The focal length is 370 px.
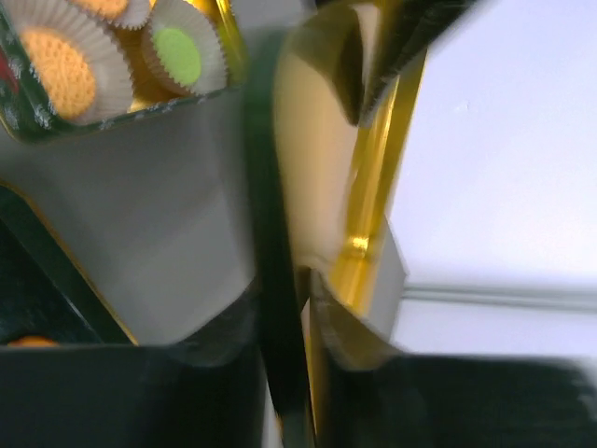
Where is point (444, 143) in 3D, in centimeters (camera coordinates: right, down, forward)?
(23.0, -13.2, 57.2)

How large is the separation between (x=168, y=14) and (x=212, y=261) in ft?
0.652

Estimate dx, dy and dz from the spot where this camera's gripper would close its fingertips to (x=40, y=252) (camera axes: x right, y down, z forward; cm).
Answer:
(-14.5, -0.6, 6.0)

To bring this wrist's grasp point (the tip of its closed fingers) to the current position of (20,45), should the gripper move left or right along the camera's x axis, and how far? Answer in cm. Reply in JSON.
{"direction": "left", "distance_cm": 12.4}

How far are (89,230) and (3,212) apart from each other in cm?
5.1

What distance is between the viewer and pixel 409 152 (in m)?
0.611

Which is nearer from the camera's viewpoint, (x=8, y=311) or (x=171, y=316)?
(x=8, y=311)

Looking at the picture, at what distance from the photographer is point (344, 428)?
0.063m

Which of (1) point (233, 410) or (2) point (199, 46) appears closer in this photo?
(1) point (233, 410)

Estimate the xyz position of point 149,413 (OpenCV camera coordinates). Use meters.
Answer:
(-0.015, 0.019, 0.037)

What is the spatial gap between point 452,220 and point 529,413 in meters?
0.700

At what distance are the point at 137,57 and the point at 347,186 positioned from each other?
0.556ft

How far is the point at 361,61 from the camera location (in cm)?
14.4

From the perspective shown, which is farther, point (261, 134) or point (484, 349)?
point (484, 349)

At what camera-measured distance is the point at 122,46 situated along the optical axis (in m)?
0.238

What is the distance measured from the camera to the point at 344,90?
0.495 feet

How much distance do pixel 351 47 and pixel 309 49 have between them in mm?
20

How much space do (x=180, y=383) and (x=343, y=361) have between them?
1.09 inches

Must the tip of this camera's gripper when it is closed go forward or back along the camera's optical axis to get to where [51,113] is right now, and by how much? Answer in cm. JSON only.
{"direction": "forward", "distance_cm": 2.9}

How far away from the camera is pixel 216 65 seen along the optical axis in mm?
300

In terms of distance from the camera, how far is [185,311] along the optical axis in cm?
30.3

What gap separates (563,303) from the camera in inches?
26.48

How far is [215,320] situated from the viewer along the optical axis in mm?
92

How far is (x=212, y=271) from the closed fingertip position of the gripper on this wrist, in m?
0.197

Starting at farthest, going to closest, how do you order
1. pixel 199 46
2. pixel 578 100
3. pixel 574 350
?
1. pixel 574 350
2. pixel 578 100
3. pixel 199 46

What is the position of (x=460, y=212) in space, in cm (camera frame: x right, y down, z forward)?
(29.2, -2.7, 65.6)

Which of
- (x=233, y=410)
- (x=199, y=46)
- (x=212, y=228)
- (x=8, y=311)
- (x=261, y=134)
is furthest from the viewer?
(x=212, y=228)
